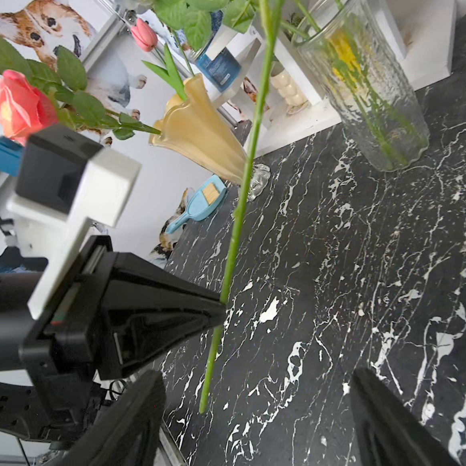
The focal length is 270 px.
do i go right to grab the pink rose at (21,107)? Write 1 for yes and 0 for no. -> 0
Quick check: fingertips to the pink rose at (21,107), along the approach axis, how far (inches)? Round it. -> 10 in from the fingertips.
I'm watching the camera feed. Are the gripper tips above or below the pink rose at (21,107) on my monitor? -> In the camera image, the gripper tips are below the pink rose at (21,107).
